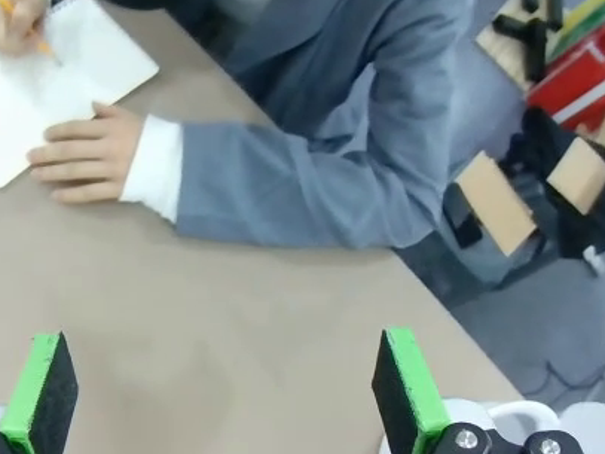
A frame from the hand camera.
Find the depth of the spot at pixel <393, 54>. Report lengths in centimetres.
~50.9 cm
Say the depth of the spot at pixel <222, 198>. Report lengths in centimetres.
~48.3 cm
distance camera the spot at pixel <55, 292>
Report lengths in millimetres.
~447 mm
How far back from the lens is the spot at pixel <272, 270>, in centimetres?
~52.6 cm
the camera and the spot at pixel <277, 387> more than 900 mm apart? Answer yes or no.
no
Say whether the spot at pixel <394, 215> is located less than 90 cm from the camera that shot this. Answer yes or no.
yes
